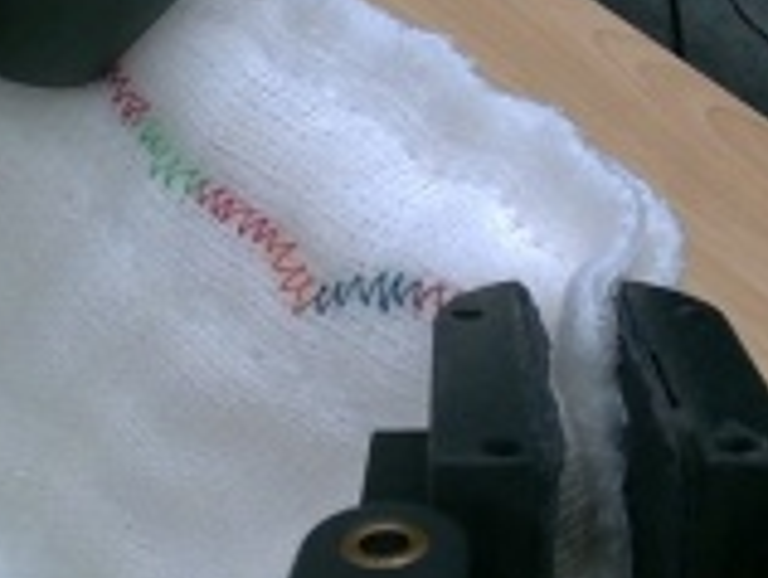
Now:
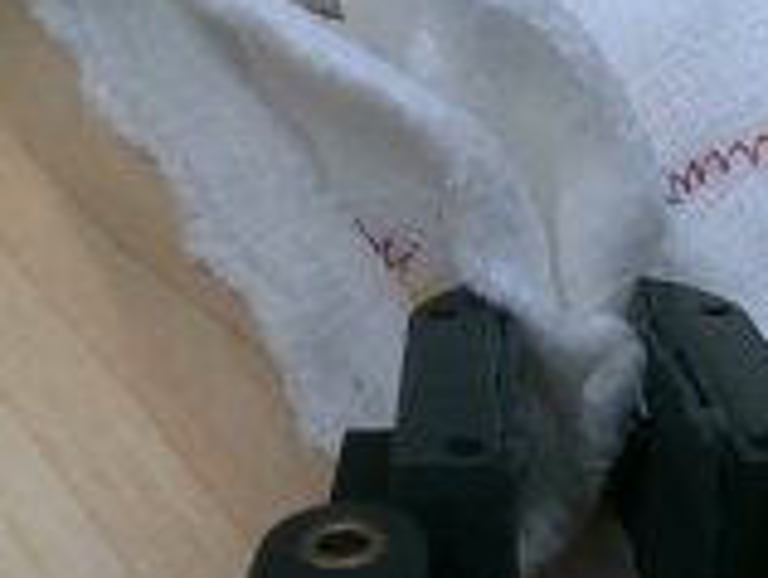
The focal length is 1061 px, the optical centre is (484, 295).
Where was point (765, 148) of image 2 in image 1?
out of view
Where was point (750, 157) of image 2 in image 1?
out of view
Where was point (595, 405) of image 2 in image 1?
moved
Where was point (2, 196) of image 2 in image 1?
out of view
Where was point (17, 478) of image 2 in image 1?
out of view
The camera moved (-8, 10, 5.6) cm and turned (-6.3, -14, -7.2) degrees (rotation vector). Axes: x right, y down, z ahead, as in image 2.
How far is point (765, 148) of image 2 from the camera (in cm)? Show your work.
In image 1: out of view, so can't triangulate
Estimated depth ≈ 11.2 cm
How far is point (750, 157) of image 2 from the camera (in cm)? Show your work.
In image 1: out of view, so can't triangulate
Estimated depth ≈ 11.1 cm
